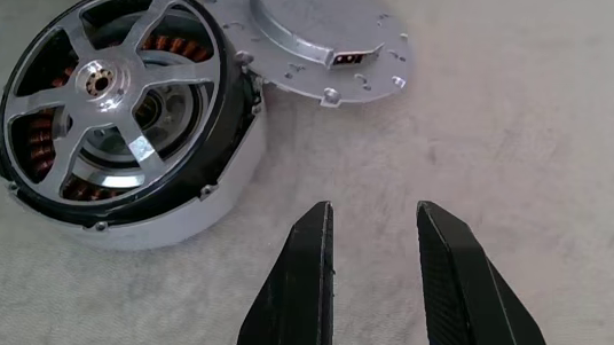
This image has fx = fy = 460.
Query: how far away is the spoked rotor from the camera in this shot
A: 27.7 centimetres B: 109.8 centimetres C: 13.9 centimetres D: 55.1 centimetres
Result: C
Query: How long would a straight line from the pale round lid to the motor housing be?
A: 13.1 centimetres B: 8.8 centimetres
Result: B
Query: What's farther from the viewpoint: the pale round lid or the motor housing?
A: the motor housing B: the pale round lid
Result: B
